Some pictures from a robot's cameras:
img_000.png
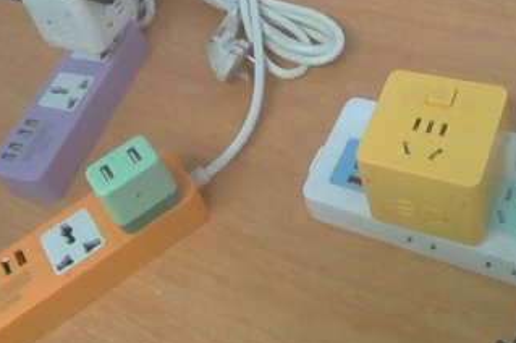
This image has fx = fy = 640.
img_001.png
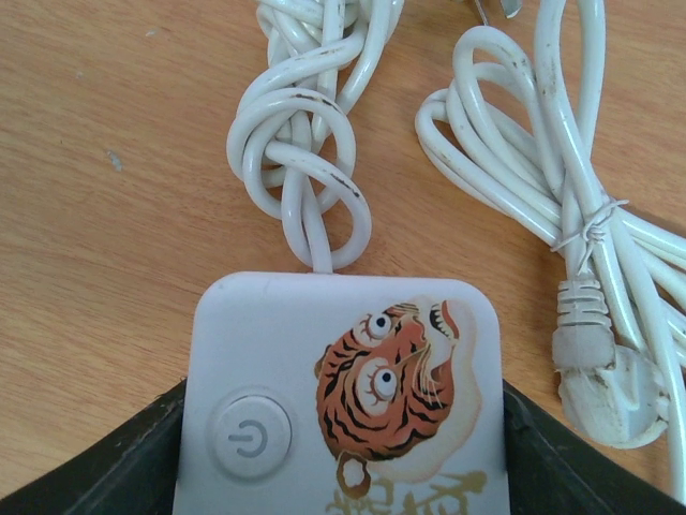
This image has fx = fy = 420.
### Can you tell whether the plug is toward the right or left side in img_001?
Right

